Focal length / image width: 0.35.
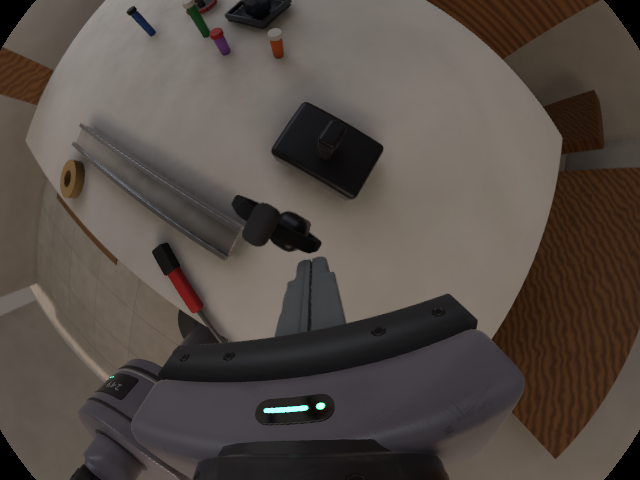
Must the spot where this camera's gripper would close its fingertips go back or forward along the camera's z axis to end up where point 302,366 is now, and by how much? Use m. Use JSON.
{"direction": "back", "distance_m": 0.128}

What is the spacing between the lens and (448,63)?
30.7 cm

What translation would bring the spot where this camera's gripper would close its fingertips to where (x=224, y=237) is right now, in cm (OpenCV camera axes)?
(-13.6, -3.0, 12.5)

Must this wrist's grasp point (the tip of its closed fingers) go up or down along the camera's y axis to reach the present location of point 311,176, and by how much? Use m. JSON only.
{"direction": "up", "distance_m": 0.108}

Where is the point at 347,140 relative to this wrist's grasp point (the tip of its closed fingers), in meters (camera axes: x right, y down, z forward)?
(0.040, -0.155, 0.086)

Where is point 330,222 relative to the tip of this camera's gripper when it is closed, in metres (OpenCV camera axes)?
(0.020, -0.053, 0.154)

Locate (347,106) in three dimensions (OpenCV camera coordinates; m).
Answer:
(0.044, -0.214, 0.315)

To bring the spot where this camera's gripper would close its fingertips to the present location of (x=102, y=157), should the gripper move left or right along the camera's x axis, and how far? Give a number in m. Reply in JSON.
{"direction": "left", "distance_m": 0.426}

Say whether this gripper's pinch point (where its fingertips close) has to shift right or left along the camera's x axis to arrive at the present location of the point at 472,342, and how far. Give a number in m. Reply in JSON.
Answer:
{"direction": "right", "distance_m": 0.044}

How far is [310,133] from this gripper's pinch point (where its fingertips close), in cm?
18.3

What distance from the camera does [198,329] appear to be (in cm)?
80.8

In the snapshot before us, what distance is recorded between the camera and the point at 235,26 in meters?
0.276

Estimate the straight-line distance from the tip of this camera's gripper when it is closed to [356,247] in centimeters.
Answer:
17.3

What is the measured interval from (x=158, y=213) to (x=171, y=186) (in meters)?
0.048

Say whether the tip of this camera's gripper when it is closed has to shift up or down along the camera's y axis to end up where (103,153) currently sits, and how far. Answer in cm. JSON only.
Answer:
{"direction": "up", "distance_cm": 19.7}

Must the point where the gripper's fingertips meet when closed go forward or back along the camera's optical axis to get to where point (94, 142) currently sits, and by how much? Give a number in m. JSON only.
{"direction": "forward", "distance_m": 0.080}

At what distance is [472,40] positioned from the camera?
11.67 inches

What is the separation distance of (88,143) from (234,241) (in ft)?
1.413

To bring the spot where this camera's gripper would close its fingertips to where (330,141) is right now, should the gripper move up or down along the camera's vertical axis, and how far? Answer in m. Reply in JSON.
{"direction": "up", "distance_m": 0.124}
